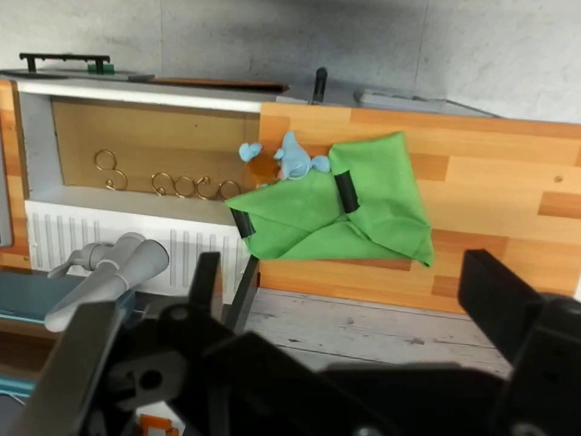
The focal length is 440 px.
| est. distance the spot at column 318, row 330 to the spot at column 332, row 297 (mm) | 85 |
| true distance the spot at column 563, row 332 to the spot at column 262, row 298 (mm) | 508 |
| far object the spot at column 332, row 297 vs the spot at column 532, row 335 | spot at column 332, row 297 |
